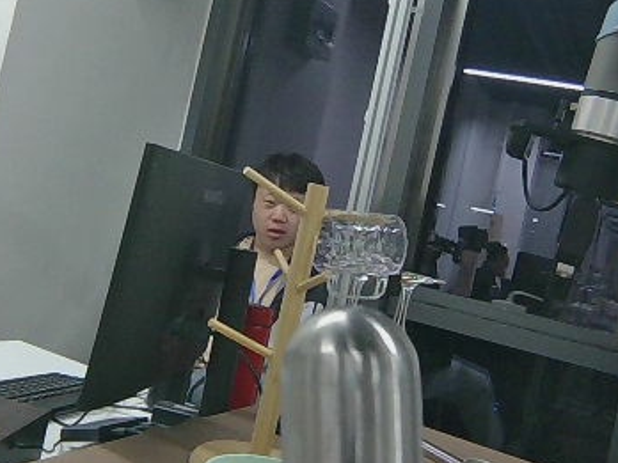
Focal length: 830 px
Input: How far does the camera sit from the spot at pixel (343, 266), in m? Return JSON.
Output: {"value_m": 0.963}
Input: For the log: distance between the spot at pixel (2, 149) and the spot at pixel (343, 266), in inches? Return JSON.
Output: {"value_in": 65.5}
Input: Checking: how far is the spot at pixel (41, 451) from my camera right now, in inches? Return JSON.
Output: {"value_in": 43.9}
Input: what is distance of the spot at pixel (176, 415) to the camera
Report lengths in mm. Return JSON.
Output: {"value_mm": 1369}
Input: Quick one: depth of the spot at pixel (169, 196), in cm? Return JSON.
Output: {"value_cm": 102.1}
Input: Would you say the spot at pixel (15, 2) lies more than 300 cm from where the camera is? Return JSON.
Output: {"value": false}
